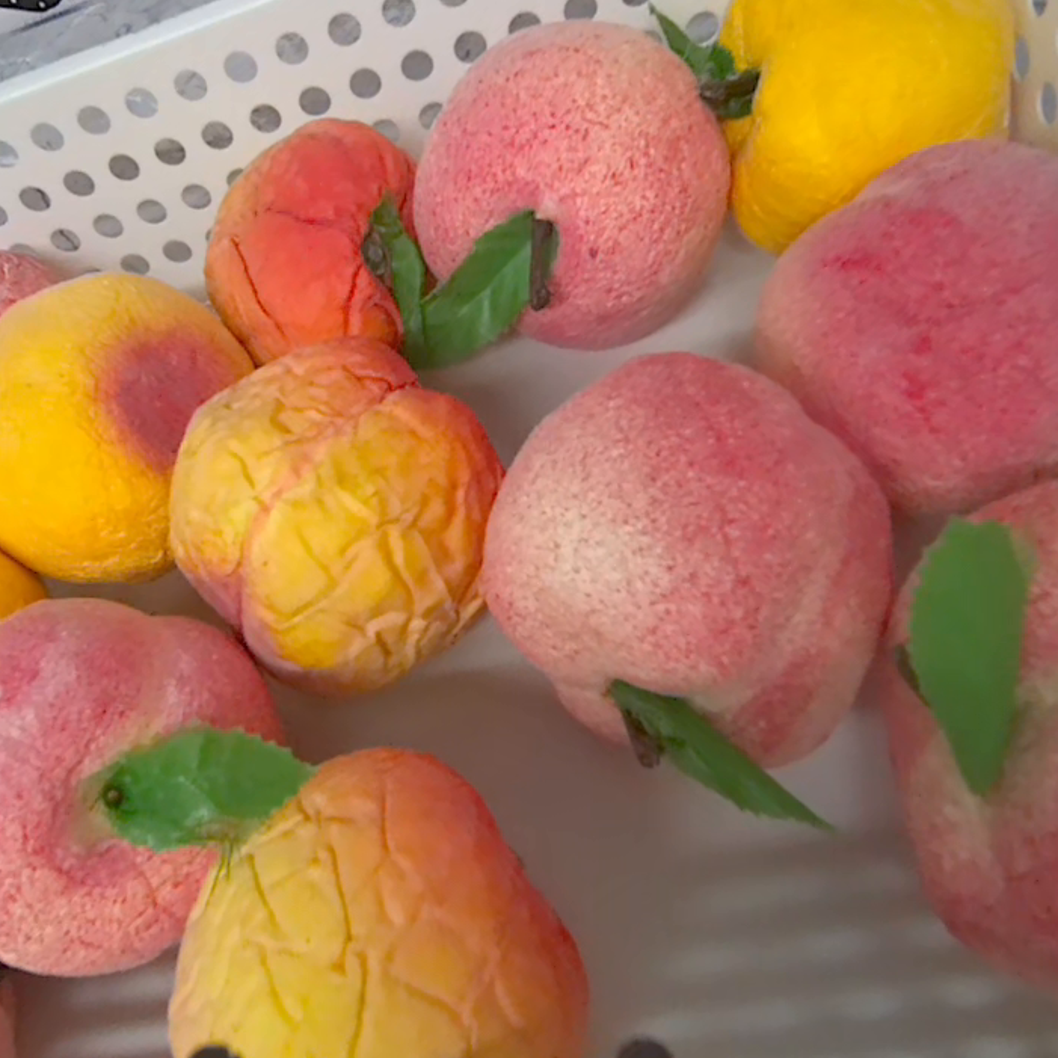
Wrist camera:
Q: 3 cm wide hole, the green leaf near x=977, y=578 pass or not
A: Yes
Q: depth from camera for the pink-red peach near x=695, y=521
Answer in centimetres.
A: 16 cm
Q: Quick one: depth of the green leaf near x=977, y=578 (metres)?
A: 0.13 m
